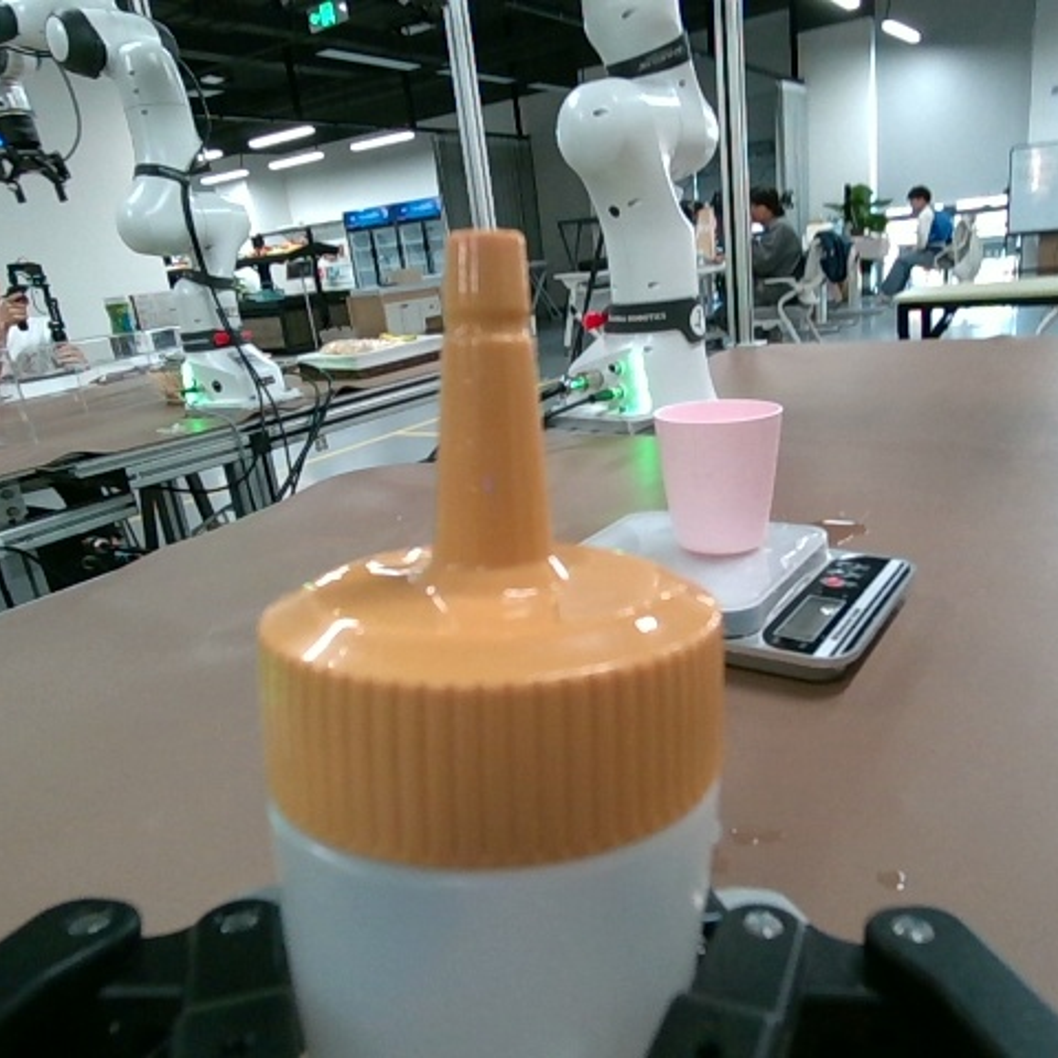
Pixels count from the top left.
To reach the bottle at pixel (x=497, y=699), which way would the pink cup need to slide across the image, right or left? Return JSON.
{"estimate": "left"}
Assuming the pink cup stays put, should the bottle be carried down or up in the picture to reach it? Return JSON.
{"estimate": "up"}
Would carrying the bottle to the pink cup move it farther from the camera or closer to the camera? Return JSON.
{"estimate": "farther"}
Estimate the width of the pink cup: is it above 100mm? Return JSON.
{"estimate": false}
